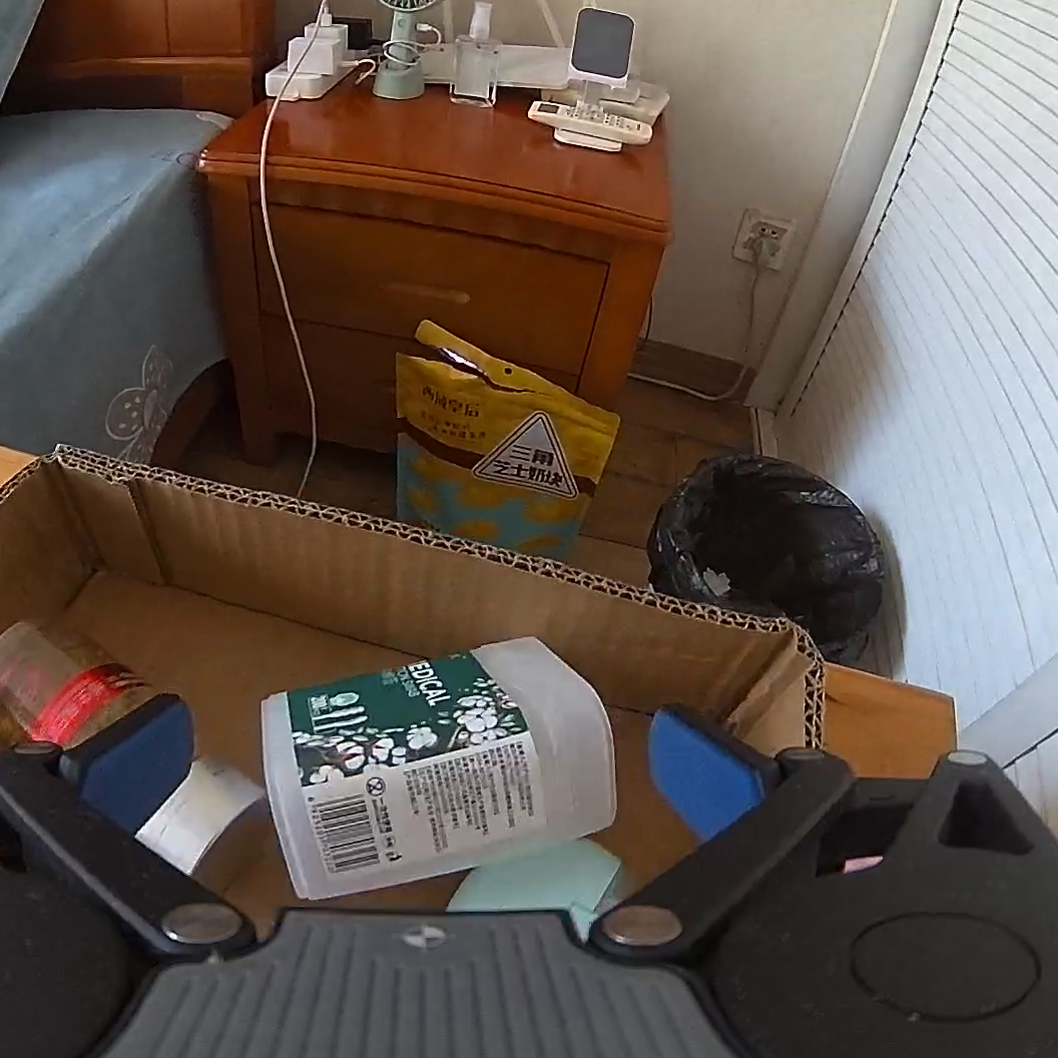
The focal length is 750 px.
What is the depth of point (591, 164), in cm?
67.9
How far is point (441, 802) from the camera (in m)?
0.162
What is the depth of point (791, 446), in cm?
108.2
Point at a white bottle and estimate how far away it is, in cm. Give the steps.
Pixel: (438, 779)
Opposite edges: (270, 804), (609, 728)
Size in the image = √((609 - 270)² + (804 - 728)²) = 347 px
True size ≈ 8.3 cm
Distance from the camera = focal length × true size / size in the image = 750 × 8.3 / 347 = 17.9 cm
